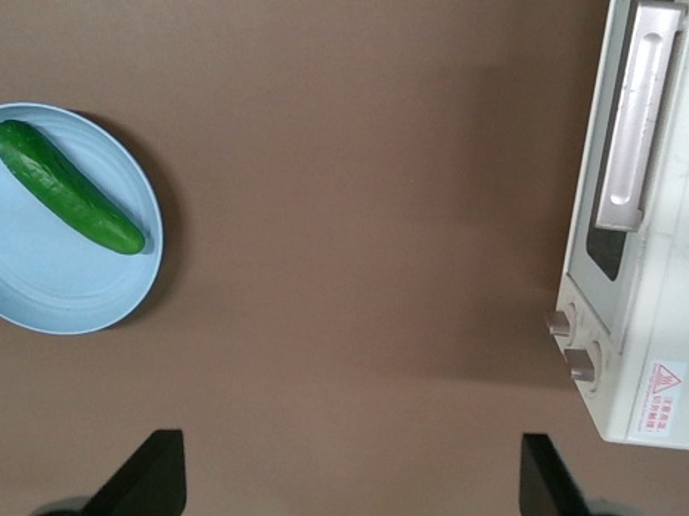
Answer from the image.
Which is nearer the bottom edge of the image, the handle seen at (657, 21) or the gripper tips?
the gripper tips

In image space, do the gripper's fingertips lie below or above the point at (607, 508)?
above

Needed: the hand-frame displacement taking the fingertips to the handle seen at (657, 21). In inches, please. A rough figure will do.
right by 6 inches, up by 6 inches, forward by 7 inches

